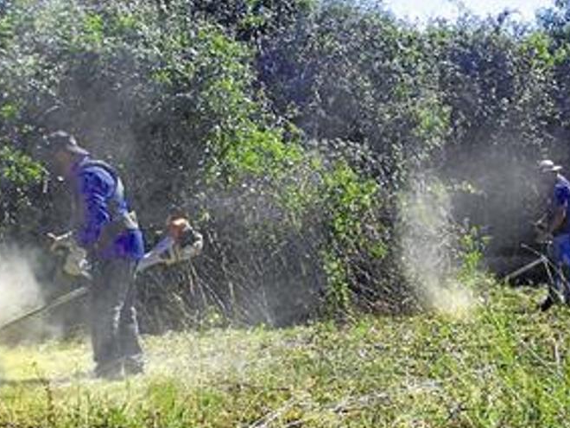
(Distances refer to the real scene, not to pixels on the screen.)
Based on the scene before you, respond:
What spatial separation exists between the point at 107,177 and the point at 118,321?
3.48 feet

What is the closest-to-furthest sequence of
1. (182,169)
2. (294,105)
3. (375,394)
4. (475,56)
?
(375,394)
(182,169)
(294,105)
(475,56)

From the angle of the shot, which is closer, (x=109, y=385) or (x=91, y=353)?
(x=109, y=385)

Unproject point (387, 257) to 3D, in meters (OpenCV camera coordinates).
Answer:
(1.14, 0.48, 12.81)

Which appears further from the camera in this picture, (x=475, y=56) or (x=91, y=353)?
(x=475, y=56)

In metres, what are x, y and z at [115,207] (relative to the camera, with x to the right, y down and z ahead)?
(-1.21, -0.05, 8.14)

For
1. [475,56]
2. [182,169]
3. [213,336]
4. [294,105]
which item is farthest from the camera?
[475,56]

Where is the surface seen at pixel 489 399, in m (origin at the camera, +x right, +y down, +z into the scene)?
(0.90, 0.82, 5.07)

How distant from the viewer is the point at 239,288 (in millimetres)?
11797

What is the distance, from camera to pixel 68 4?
39.6 feet

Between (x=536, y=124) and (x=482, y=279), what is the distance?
5.88 m

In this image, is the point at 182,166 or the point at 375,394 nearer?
the point at 375,394

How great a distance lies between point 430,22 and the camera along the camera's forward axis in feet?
58.1

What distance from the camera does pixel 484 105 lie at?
1744 cm

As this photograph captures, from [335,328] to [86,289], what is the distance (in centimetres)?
323

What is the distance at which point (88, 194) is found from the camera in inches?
311

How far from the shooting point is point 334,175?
1274 cm

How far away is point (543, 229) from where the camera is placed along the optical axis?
12.1m

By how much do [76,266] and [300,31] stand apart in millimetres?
7807

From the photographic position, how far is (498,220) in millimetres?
18215

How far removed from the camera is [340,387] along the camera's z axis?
6.47 meters

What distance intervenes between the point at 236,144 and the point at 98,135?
4.78ft

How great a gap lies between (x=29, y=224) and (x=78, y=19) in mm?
2194
